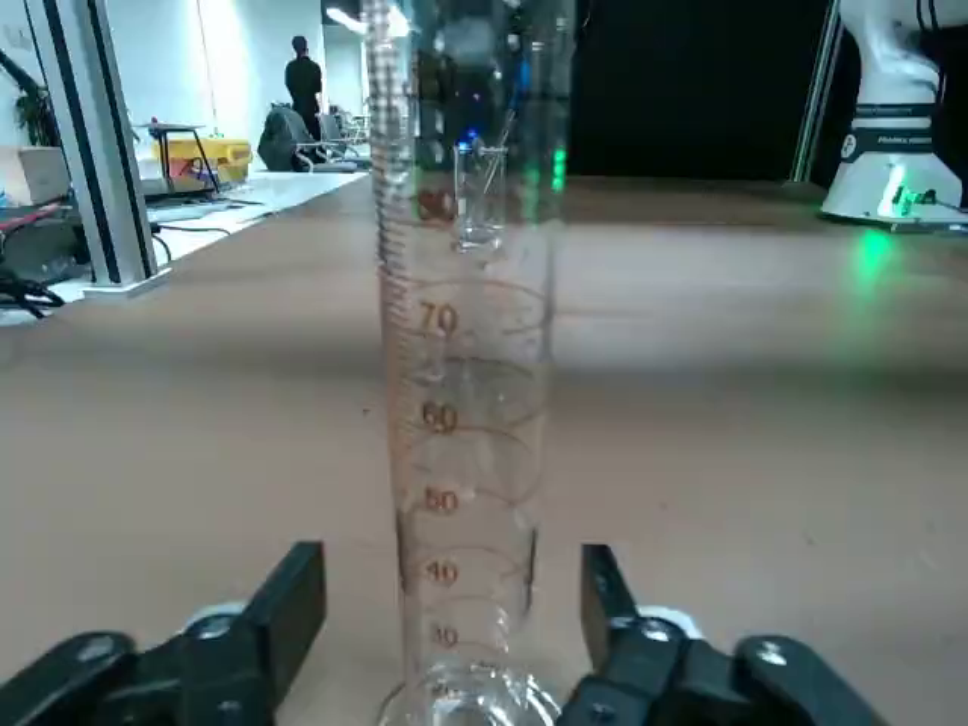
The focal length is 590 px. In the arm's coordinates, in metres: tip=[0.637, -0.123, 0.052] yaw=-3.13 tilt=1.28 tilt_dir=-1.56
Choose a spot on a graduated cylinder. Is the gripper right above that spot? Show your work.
Graduated cylinder: at (462, 394)
Where the gripper would land: (459, 694)
Gap right in the image ≈ 0.005 m
Gap up in the image ≈ -0.033 m, after correcting for the viewing angle (in raw pixels, the point is above the landing spot)
Image right, in the arm's axes = (cos(yaw), sin(yaw)) = (cos(-3.13), sin(-3.13)) = (-1.000, -0.012)
Image up, in the arm's axes = (-sin(yaw), cos(yaw)) = (0.012, -1.000)
Move = gap right × image right + gap up × image up = 0.005 × (-1.000, -0.012) + (-0.033) × (0.012, -1.000) = (-0.005, 0.033) m
Goal = tip + move = (0.637, -0.123) + (-0.005, 0.033) = (0.632, -0.090) m
Length of the move = √((-0.005)² + 0.033²) = 0.033 m
Lined up (within 0.02 m)? 0.033 ≥ 0.02, so no
